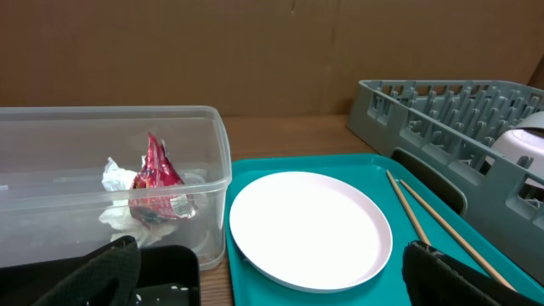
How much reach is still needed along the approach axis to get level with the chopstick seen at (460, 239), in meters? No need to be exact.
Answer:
0.19 meters.
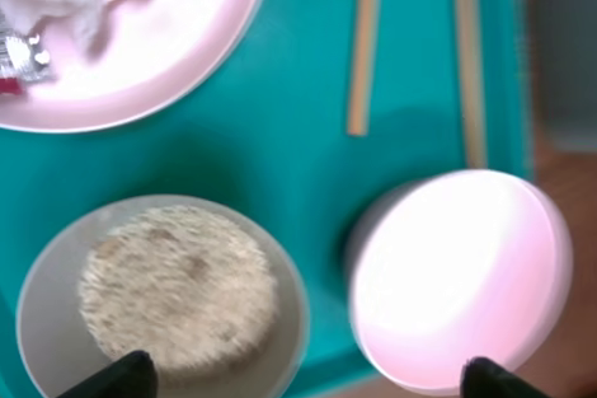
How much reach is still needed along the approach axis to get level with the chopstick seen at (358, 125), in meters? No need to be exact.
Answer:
0.15 meters.
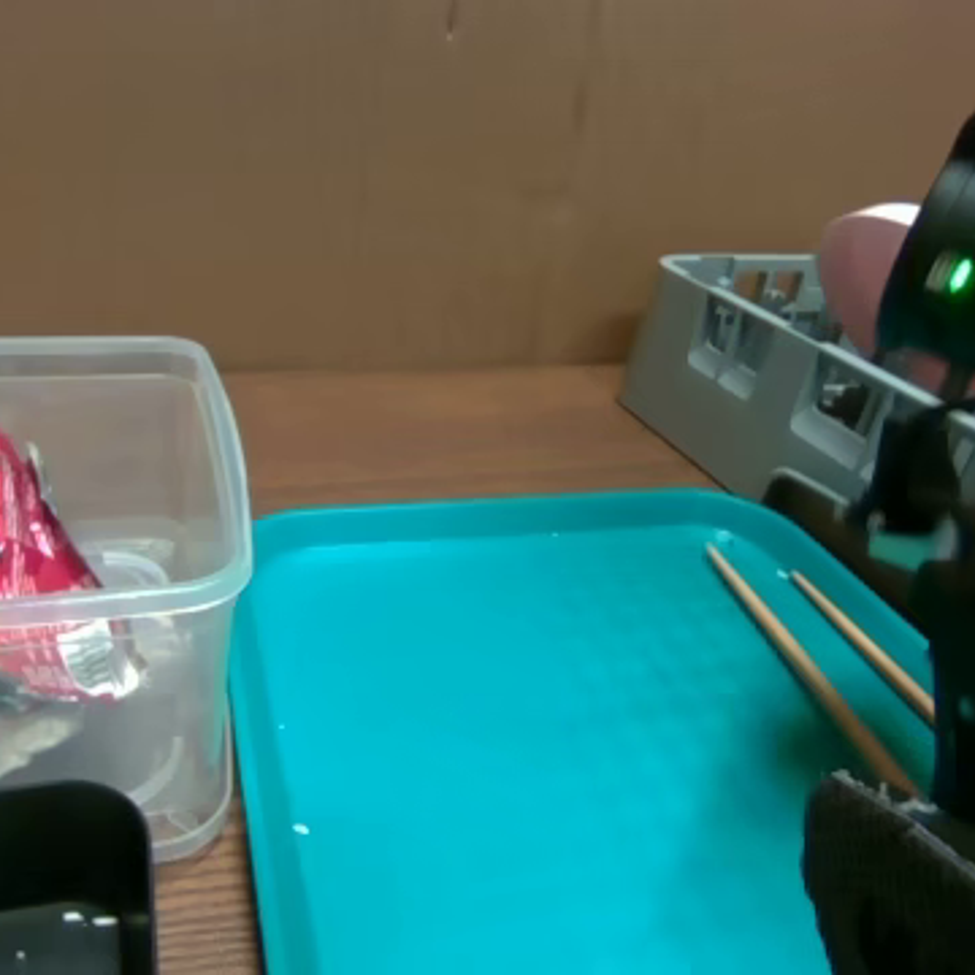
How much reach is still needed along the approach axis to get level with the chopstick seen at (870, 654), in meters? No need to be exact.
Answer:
0.25 meters.
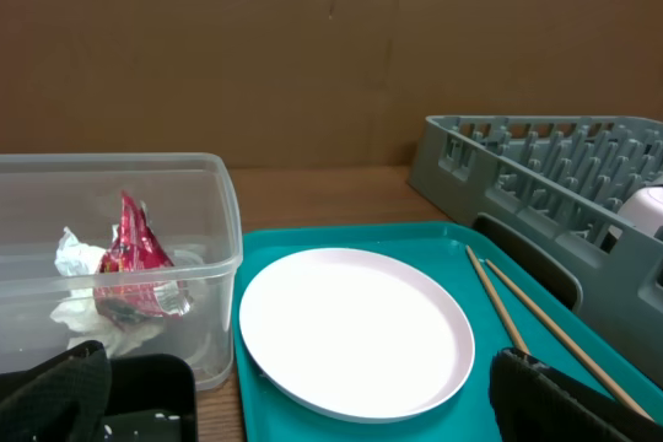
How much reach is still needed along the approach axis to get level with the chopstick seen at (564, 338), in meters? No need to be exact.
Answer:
0.19 meters.
